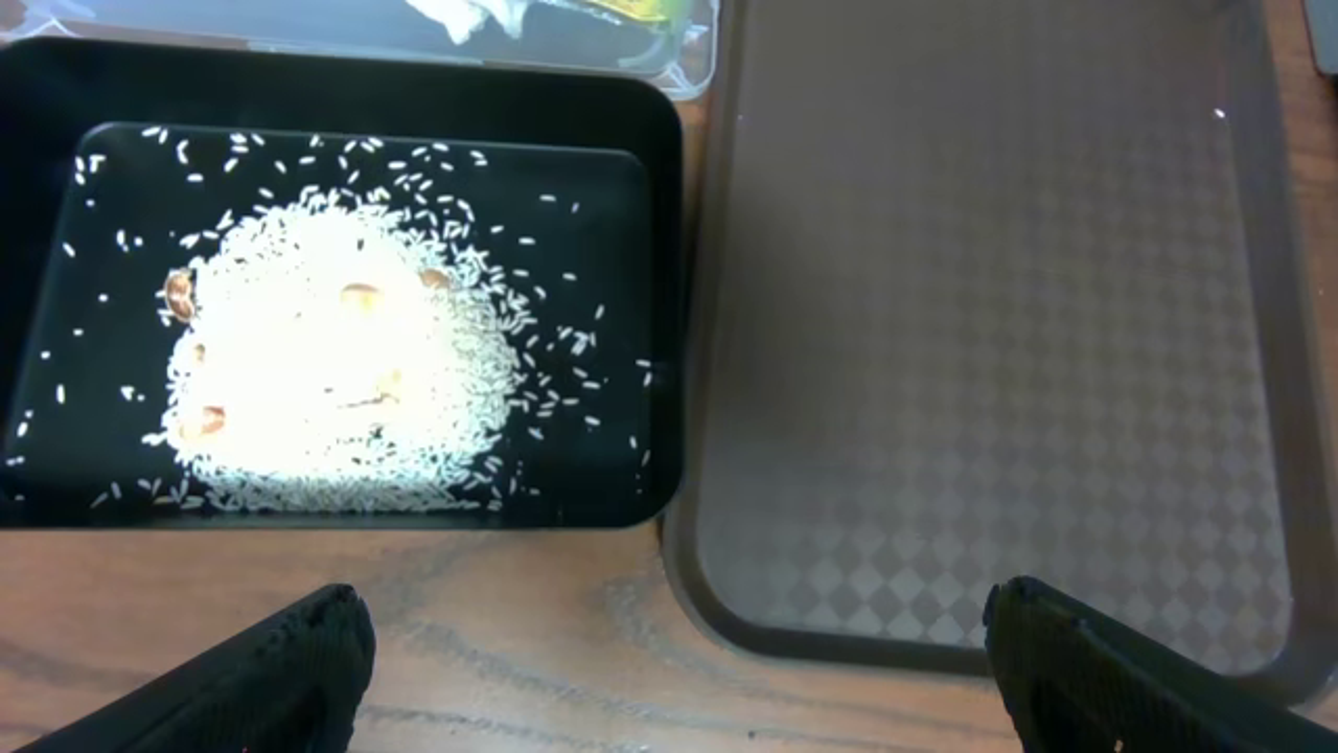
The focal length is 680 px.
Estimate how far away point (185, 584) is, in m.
0.258
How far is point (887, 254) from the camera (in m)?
0.325
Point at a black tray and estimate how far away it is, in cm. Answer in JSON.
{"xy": [573, 134], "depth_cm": 31.5}
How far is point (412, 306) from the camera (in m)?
0.289
